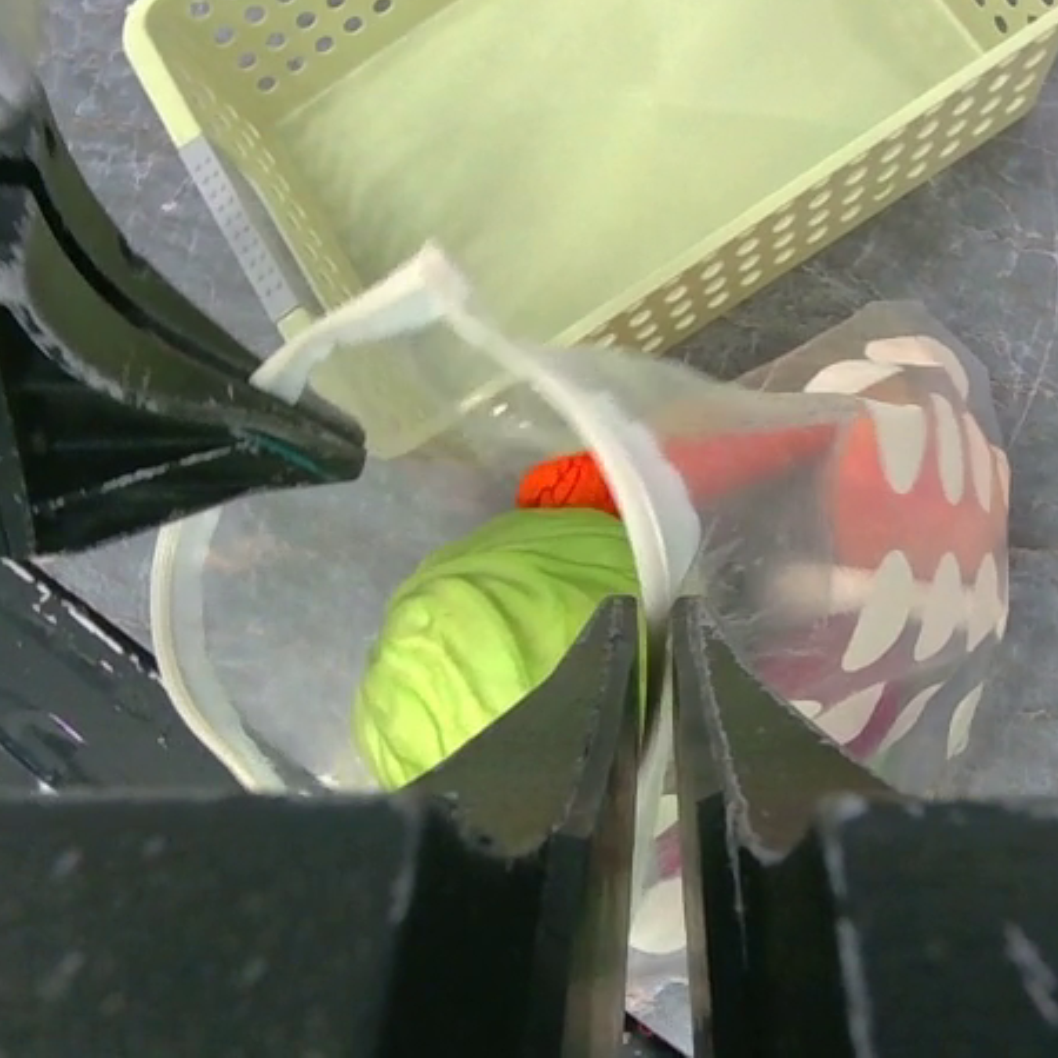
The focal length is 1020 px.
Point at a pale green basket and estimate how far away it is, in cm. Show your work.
Pixel: (990, 95)
Endpoints: (172, 141), (986, 141)
Span in pixels = 986 - 172 = 814 px
Actual span ≈ 29.9 cm
Depth = focal length × actual span / span in pixels = 1020 × 29.9 / 814 = 37.5 cm
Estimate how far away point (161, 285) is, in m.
0.219
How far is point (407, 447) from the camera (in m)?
0.325
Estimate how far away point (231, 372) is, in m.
0.231
